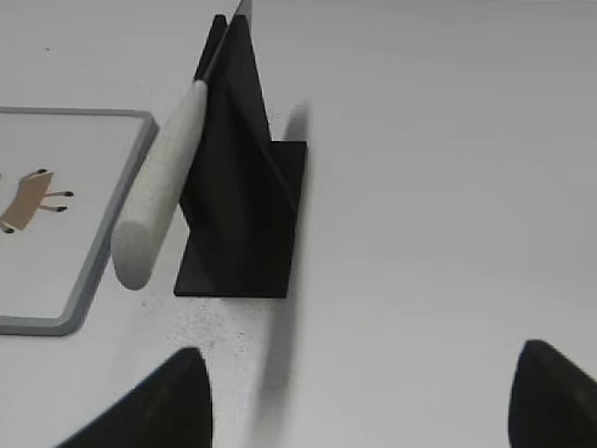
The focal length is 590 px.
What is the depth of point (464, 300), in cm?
40.4
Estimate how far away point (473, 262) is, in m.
0.422
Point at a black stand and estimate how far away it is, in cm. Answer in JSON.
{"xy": [244, 181], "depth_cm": 40.4}
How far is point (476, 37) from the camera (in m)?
0.582
